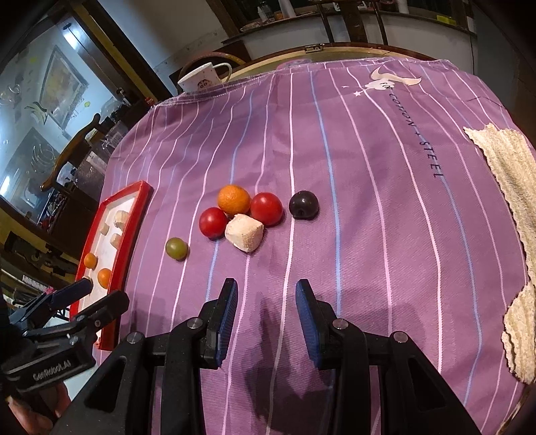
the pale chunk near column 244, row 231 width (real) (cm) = 3.5
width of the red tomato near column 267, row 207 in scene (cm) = 3.2
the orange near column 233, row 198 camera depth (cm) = 20.2
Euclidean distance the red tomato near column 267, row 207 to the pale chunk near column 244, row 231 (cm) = 3.0
